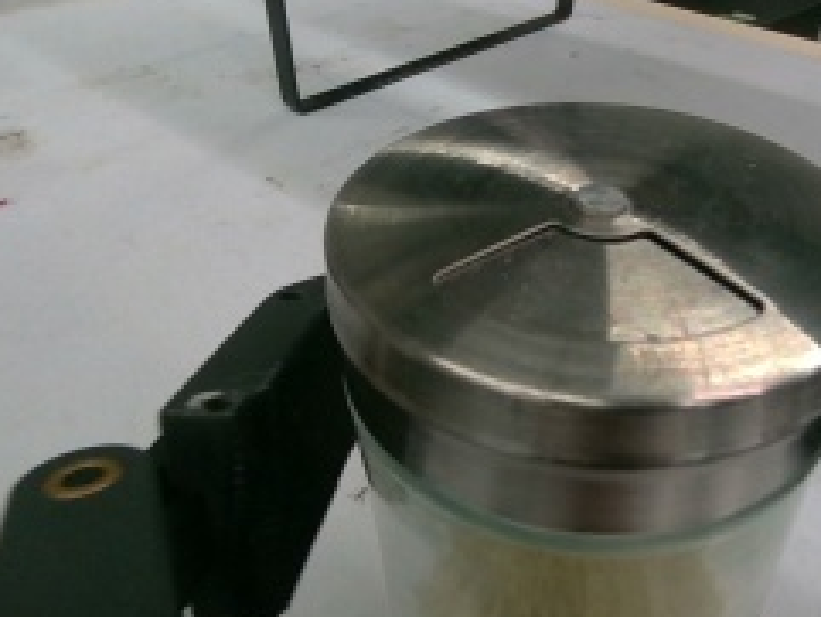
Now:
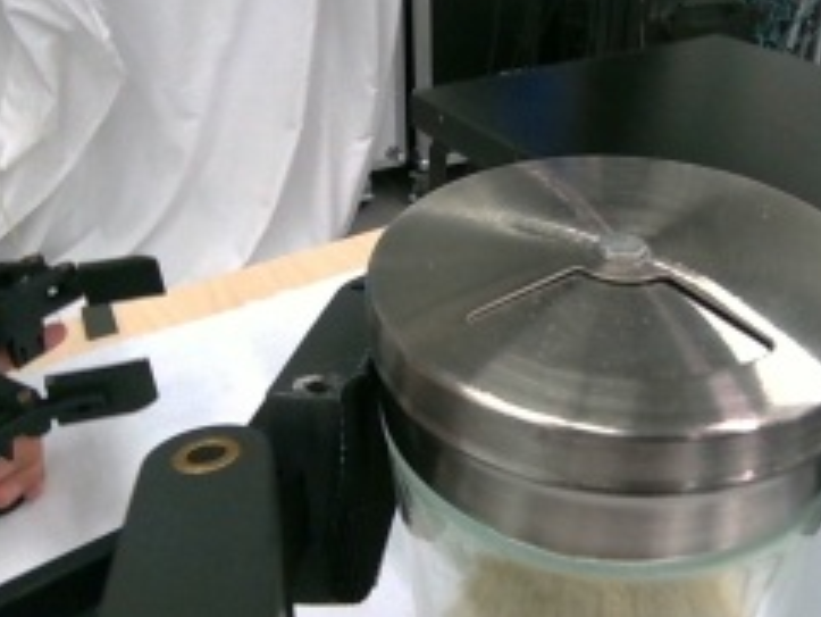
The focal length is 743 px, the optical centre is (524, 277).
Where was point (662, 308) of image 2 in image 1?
moved
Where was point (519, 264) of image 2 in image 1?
moved
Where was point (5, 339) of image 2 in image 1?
out of view
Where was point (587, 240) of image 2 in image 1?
moved
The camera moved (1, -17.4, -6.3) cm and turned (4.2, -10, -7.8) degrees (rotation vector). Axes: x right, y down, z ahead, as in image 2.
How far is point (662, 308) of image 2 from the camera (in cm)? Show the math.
In image 1: it moved, so can't triangulate
Depth by eye ≈ 7.5 cm
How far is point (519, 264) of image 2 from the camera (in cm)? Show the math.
In image 1: it moved, so can't triangulate
Depth by eye ≈ 8.2 cm
